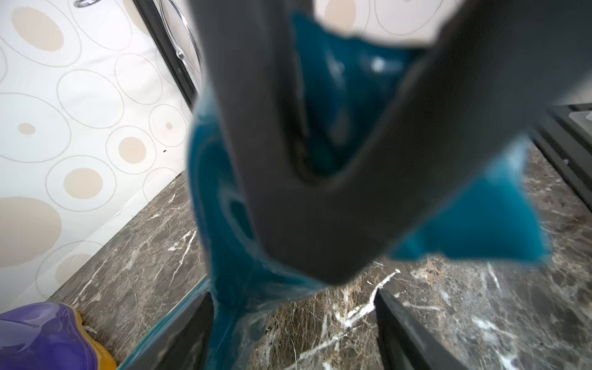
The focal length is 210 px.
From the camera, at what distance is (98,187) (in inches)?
17.01

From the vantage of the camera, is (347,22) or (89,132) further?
(89,132)

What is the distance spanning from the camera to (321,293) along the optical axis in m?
0.234

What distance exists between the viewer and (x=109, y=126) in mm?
445

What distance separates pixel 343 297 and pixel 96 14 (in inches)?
25.90

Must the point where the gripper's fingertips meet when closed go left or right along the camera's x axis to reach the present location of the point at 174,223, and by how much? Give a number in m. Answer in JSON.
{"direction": "left", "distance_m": 0.229}

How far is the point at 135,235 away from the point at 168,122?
0.298m

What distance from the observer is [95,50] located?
41.8 centimetres

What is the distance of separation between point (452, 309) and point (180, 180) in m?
0.557

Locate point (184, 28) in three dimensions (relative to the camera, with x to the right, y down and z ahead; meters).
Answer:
(-0.256, -0.341, 0.483)

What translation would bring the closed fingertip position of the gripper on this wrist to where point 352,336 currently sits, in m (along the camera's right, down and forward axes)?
(0.057, 0.086, 0.103)

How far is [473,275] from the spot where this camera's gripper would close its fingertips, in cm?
21.9

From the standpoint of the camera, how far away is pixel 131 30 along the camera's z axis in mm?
472

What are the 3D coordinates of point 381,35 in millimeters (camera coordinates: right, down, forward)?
(164, -260, 384)

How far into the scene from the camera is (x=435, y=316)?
19.3 cm

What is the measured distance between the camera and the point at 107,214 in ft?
1.467

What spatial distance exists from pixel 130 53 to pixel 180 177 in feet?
0.927

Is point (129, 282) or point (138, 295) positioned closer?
point (138, 295)

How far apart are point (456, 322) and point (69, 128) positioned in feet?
2.114

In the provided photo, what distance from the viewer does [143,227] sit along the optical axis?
416 mm

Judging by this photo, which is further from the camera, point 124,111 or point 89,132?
point 124,111

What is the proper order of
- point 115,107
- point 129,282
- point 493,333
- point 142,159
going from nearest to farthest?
point 493,333 < point 129,282 < point 115,107 < point 142,159

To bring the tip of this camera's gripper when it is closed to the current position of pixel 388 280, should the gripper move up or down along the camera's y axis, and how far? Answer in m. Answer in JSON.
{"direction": "down", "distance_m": 0.048}

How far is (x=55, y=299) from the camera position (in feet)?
1.102

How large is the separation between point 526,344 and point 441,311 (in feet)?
0.186

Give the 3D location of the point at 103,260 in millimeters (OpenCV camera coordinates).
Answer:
(-344, 129, 374)

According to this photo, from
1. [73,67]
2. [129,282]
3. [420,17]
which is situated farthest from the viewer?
[73,67]
